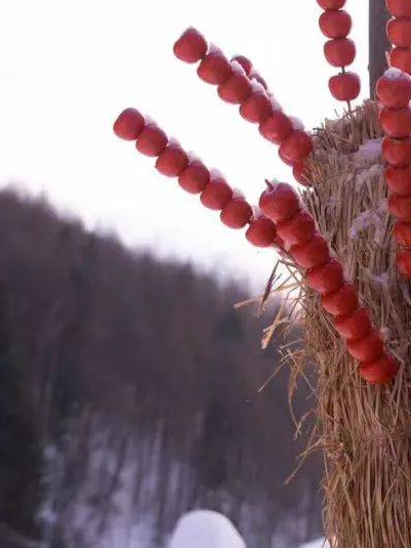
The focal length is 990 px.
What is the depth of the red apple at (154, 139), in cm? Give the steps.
Opposite edges: (160, 128), (143, 154)
Physical size: about 7.7 cm
Size in pixels = sqrt((160 - 143)^2 + (154 - 128)^2) = 31 px
Distance from the camera = focal length * physical size / size in pixels = 990 * 7.7 / 31 = 245.9 cm
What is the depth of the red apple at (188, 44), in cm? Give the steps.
Opposite edges: (202, 34), (178, 60)
Physical size: about 8.2 cm
Size in pixels = sqrt((202 - 178)^2 + (60 - 34)^2) = 35 px
Distance from the camera = focal length * physical size / size in pixels = 990 * 8.2 / 35 = 231.9 cm
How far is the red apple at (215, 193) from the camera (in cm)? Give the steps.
Opposite edges: (223, 176), (209, 208)
Physical size: about 9.0 cm
Size in pixels = sqrt((223 - 209)^2 + (208 - 176)^2) = 35 px
Distance from the camera = focal length * physical size / size in pixels = 990 * 9.0 / 35 = 254.6 cm
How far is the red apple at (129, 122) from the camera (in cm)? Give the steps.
Opposite edges: (138, 110), (119, 139)
Physical size: about 8.4 cm
Size in pixels = sqrt((138 - 119)^2 + (139 - 110)^2) = 35 px
Distance from the camera = focal length * physical size / size in pixels = 990 * 8.4 / 35 = 237.6 cm
